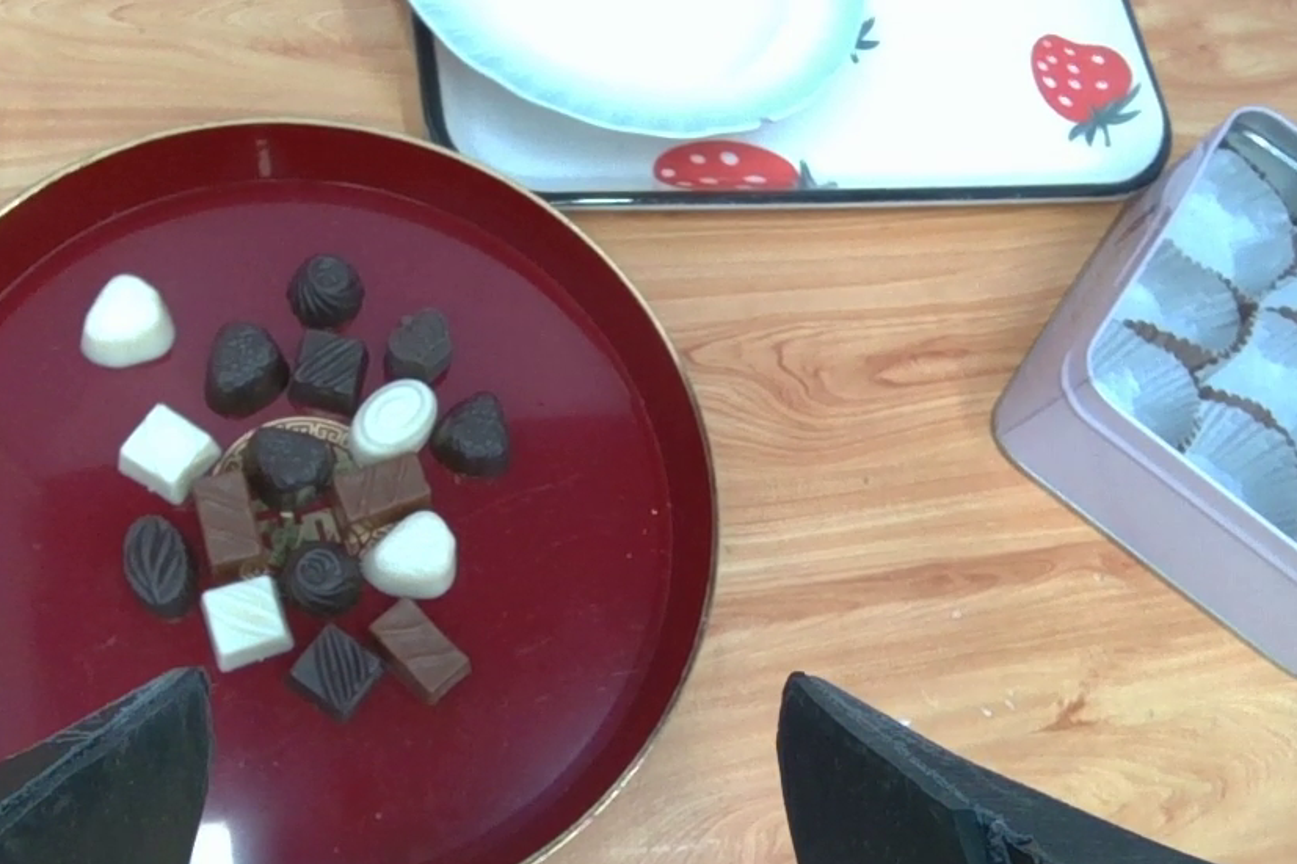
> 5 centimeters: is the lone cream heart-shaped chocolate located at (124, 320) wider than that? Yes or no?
No
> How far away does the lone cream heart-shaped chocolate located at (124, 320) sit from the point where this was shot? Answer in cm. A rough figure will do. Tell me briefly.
Roughly 37 centimeters.
